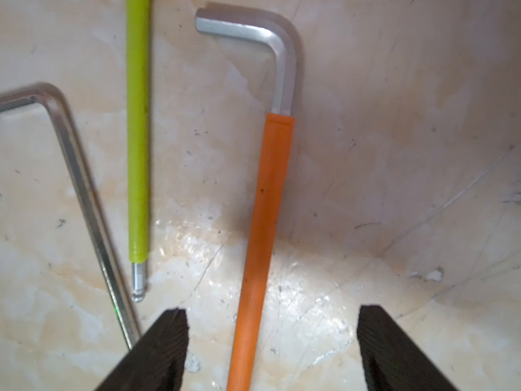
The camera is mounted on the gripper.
<question>Ignoring left-right and up-down, how far ahead of the fingers along the tool axis is the orange-sleeved hex key at pixel (219, 19)?</question>
<answer>2.4 inches</answer>
<question>Across and up/down, how far is the orange-sleeved hex key at pixel (219, 19) from where the TCP is pointing?</question>
<answer>left by 0.8 inches, up by 3.4 inches</answer>
